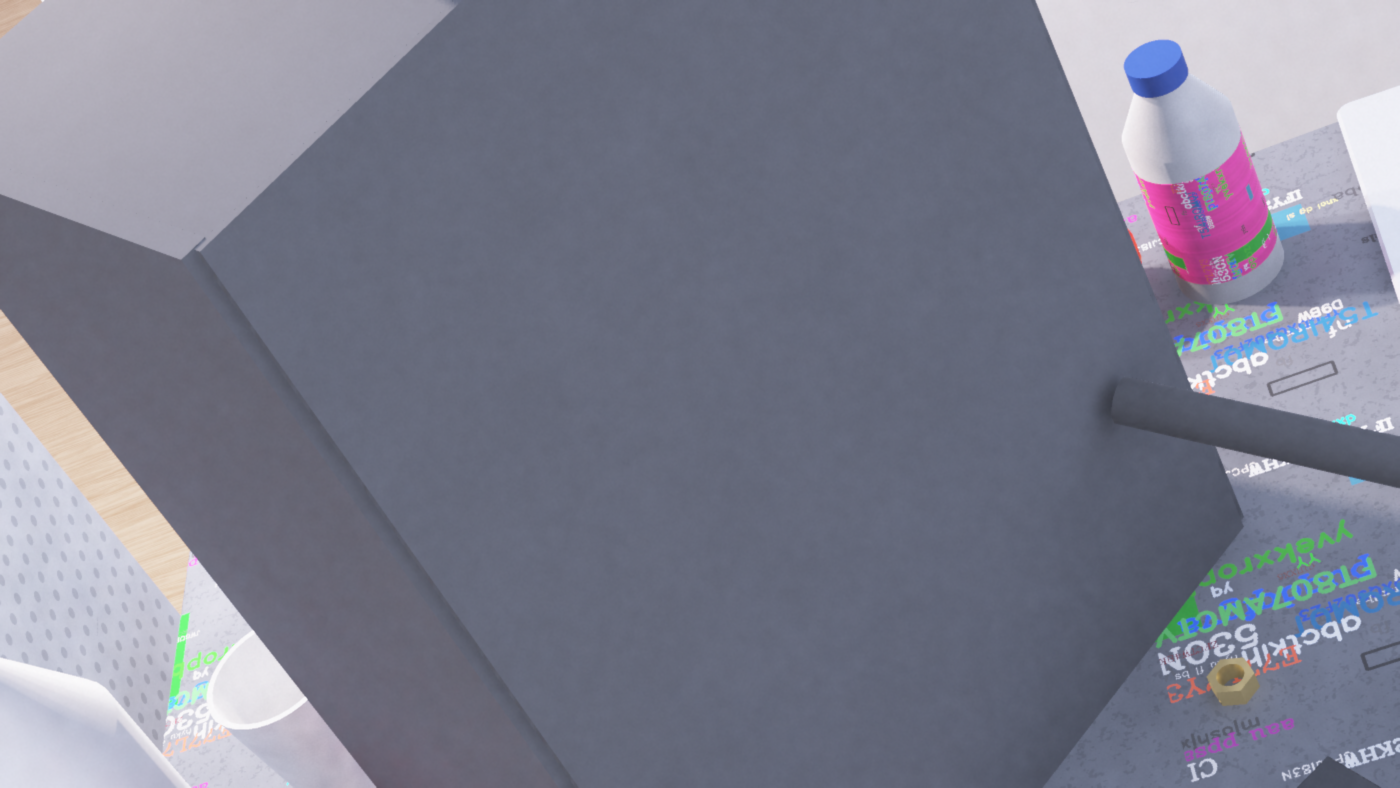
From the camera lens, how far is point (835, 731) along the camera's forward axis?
108.1 cm

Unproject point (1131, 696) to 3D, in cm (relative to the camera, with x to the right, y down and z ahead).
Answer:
(20.1, 14.1, 120.9)

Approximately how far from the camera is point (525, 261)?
0.906m

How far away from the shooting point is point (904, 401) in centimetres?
106.2

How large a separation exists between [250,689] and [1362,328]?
60.6cm

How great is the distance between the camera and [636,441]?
964 millimetres

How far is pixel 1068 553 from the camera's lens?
3.818 feet

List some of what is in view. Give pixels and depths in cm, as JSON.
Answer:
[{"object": "bottle", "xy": [1197, 179], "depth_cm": 131.8}]

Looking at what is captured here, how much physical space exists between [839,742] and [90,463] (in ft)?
6.650

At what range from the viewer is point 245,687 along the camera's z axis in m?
1.366

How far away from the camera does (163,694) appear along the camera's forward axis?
1.593 m

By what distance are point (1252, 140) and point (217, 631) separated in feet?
2.625

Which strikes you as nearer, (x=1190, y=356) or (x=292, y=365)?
(x=292, y=365)

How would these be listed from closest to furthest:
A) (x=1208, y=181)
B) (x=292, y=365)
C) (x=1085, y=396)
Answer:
1. (x=292, y=365)
2. (x=1085, y=396)
3. (x=1208, y=181)

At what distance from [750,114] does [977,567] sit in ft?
0.848

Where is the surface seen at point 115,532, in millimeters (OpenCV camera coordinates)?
(-641, 152, 2847)

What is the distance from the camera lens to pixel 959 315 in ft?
3.522

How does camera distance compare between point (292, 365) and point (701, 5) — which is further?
point (701, 5)
